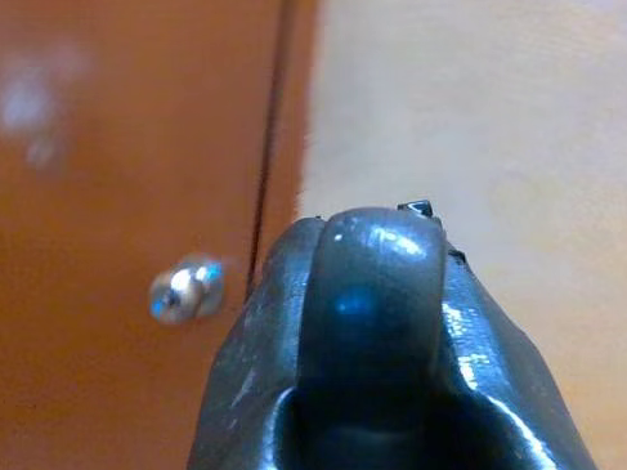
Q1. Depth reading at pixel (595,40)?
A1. 41.8 centimetres.

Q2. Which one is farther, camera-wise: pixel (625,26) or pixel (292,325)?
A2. Pixel (625,26).

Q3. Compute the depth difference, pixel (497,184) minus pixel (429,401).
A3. 37.9 centimetres.

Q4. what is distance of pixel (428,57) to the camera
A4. 45.0 centimetres.

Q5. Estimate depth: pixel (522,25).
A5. 43.1 centimetres.

